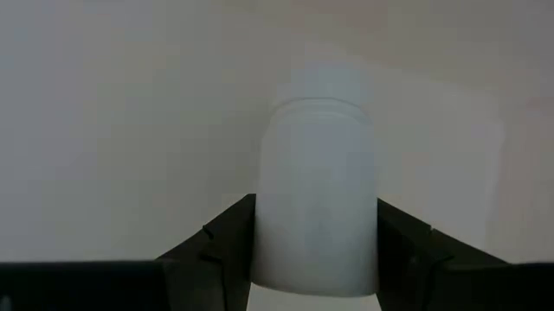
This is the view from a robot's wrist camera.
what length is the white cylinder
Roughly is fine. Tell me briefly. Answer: Around 58 mm, longest side.
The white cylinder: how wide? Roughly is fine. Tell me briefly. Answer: Looks like 37 mm.
